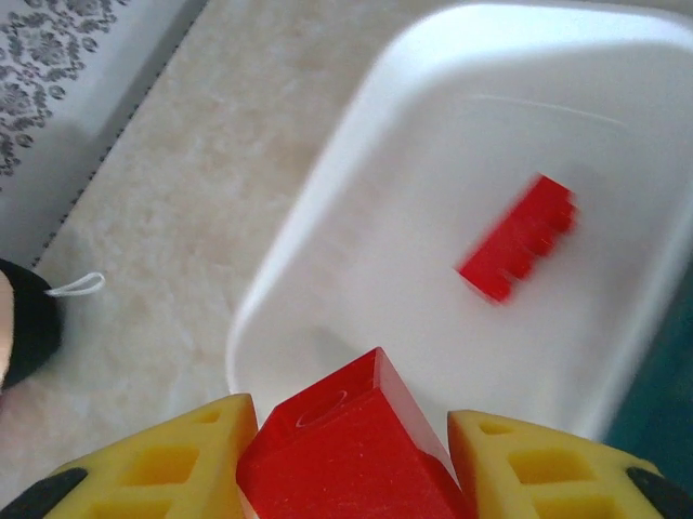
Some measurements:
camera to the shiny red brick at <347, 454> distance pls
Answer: around 7.4 cm
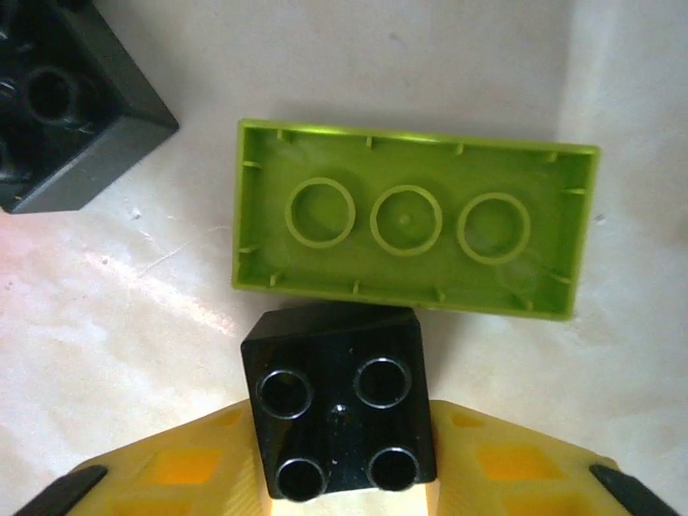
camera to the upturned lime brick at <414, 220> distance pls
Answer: around 7.7 cm
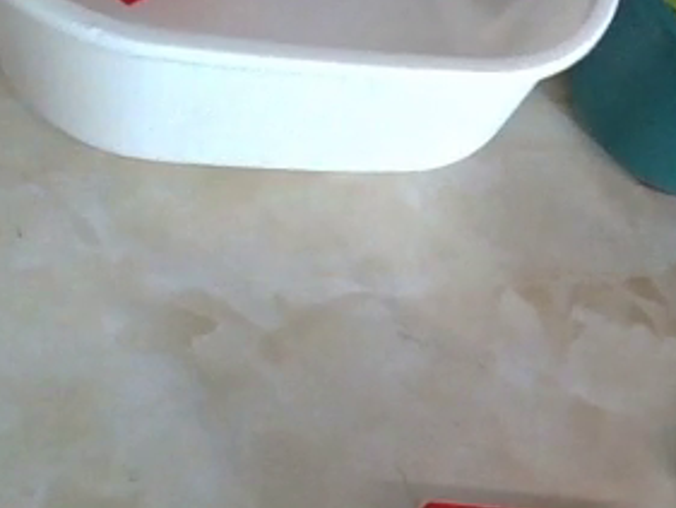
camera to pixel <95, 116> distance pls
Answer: around 23.7 cm
